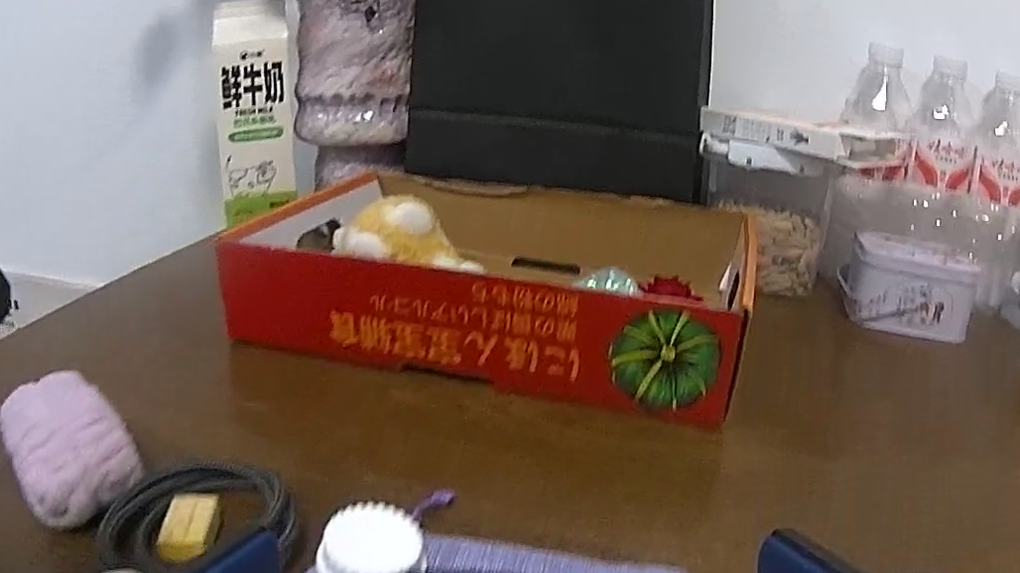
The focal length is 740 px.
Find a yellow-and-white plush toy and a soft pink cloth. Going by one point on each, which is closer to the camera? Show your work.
Yellow-and-white plush toy: pixel (396, 229), depth ≈ 40.7 cm
Soft pink cloth: pixel (70, 448), depth ≈ 26.9 cm
Comparison: 26.9 < 40.7
Closer to the camera: soft pink cloth
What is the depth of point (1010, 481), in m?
0.343
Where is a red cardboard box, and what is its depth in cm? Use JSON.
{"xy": [517, 327], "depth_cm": 39.4}
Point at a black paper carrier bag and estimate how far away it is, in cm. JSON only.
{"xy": [561, 14], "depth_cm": 54.1}
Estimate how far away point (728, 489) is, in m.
0.339
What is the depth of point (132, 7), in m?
0.769
